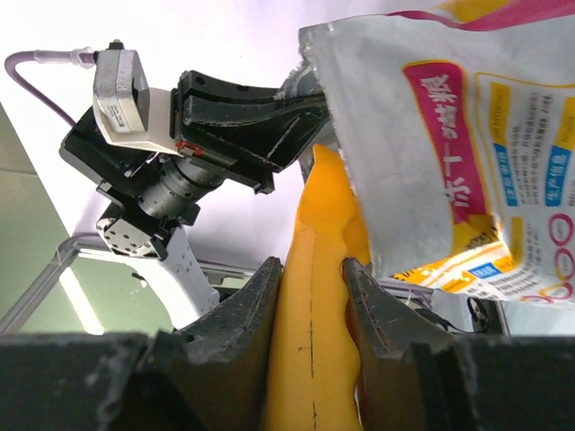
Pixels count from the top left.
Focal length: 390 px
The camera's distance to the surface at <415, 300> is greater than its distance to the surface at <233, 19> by 0.272 meters.
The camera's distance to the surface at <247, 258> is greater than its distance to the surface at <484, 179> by 0.736 meters.
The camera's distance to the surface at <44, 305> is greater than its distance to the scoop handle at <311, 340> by 0.830 meters.
